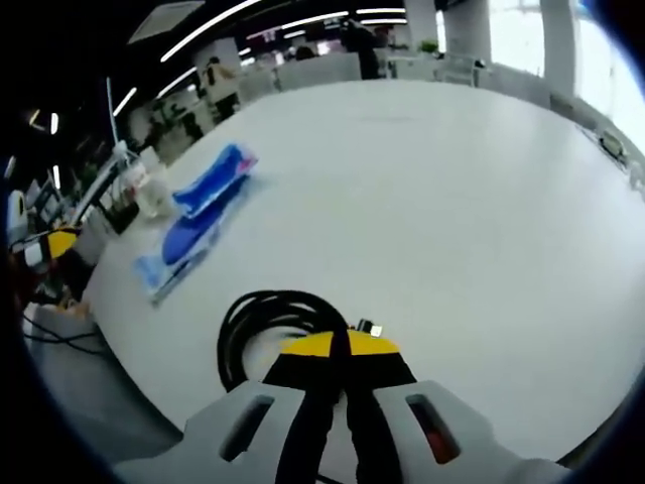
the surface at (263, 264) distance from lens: 7.9 in
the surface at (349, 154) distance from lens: 12.2 in
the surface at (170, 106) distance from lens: 111.4 in
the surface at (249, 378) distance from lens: 5.1 in
